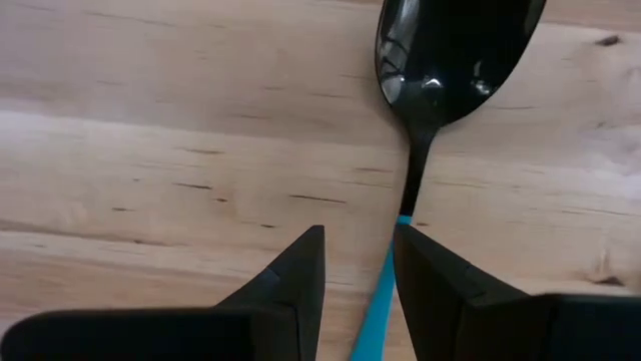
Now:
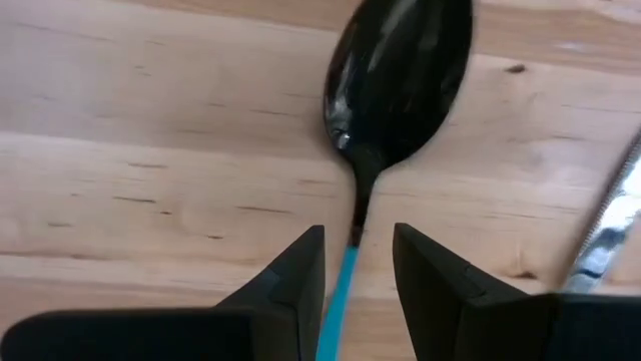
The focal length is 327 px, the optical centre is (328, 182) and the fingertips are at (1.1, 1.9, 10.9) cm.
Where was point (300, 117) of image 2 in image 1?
[362, 100]
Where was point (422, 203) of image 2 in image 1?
[488, 193]
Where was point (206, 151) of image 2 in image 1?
[263, 137]
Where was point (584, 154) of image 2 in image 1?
out of view
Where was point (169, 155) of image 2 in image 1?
[226, 141]
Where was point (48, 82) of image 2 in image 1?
[113, 69]
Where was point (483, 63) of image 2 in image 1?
[568, 36]
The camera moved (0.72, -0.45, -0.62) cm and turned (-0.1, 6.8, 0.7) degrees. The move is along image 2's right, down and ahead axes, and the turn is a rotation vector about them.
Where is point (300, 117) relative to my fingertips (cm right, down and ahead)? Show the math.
Match in image 1: (362, 100)
Lens distortion: small
Without the rotation = (362, 100) rotated by (0.1, -6.8, -0.7) degrees = (322, 100)
Shift in x = 322 - 300 = 22 px
Pixels from centre = 322 - 328 = -6 px
Depth = (focal length * move right - pixels from centre * move ahead) / shift = (327 * 0.72 - (-6) * (-0.62)) / 22 = (235.44 - 3.72) / 22 = 231.72 / 22 = 10.5 cm
Right of the camera = (x - centre x) * depth / focal length = (300 - 328) * 10.5 / 327 = -0.9 cm
Down from the camera = (y - centre y) * depth / focal length = (117 - 182) * 10.5 / 327 = -2.1 cm
Offset = (right, down, depth) - fingertips = (-0.9, -2.1, 10.5) - (1.1, 1.9, 10.9) = (-2.0, -4.0, -0.4) cm
Would closing now pinch that exact spot? no
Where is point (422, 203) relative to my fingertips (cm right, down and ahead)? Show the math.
Match in image 1: (488, 193)
Lens distortion: small, but there's too little parallax to triangulate reliably
Depth by eye ~ 12.9 cm
Right of the camera = (x - centre x) * depth / focal length = (422 - 328) * 12.9 / 327 = 3.7 cm
Down from the camera = (y - centre y) * depth / focal length = (203 - 182) * 12.9 / 327 = 0.8 cm
Offset = (right, down, depth) - fingertips = (3.7, 0.8, 12.9) - (1.1, 1.9, 10.9) = (2.6, -1.1, 2.0) cm
Would closing now pinch that exact spot? no
